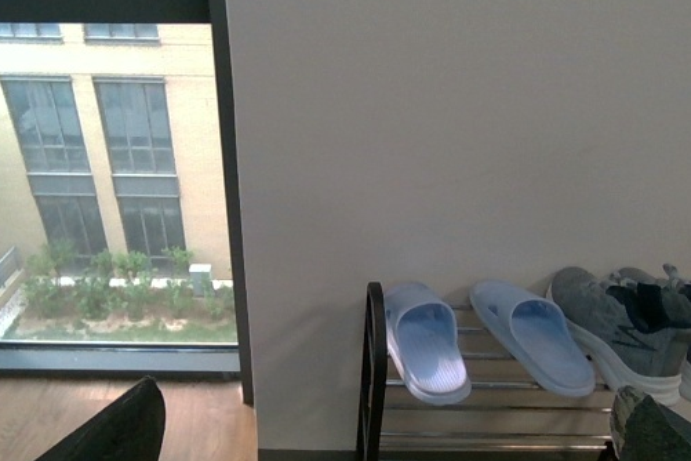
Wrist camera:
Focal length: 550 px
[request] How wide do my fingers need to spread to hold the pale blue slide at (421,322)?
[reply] About 88 millimeters.
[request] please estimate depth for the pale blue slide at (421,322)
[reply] About 721 millimeters.
